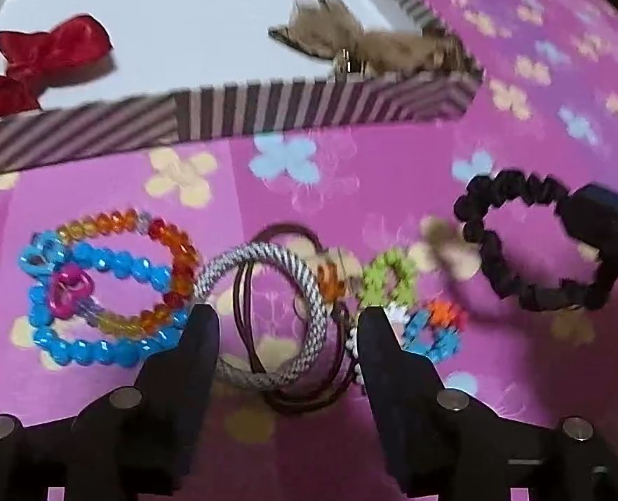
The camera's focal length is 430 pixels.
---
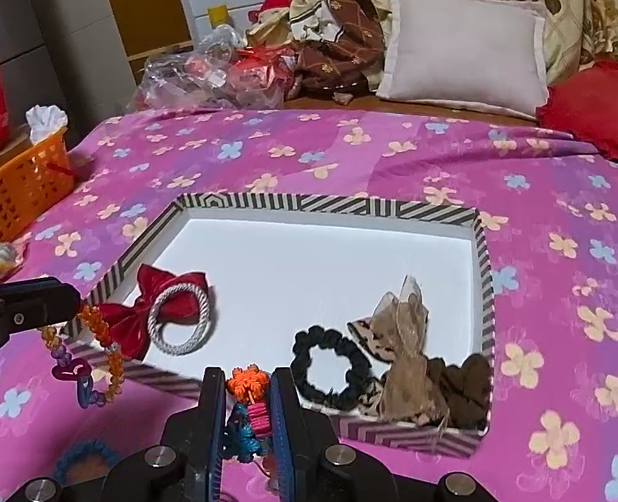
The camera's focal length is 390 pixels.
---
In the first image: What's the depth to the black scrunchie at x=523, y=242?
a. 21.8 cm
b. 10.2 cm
a.

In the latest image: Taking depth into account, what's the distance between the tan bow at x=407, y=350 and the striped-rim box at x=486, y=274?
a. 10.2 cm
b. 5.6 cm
a.

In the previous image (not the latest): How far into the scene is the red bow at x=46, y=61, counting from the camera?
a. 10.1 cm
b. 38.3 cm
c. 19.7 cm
c.

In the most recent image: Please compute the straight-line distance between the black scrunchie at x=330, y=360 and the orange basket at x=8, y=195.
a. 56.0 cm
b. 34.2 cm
a.

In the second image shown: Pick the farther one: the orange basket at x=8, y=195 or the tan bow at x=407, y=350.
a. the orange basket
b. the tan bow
a.

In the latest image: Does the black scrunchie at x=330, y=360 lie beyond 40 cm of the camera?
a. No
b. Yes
a.

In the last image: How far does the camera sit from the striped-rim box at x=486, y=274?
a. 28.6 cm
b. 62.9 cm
a.

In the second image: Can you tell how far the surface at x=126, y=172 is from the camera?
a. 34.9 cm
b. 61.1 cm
b.

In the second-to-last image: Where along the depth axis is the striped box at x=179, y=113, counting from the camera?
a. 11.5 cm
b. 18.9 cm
b.

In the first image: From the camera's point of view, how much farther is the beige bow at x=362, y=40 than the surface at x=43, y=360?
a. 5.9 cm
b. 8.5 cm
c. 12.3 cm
b.

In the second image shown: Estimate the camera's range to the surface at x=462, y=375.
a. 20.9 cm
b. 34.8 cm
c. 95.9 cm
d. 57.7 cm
a.

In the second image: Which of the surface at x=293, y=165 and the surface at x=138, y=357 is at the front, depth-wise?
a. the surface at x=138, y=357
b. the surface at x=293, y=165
a.

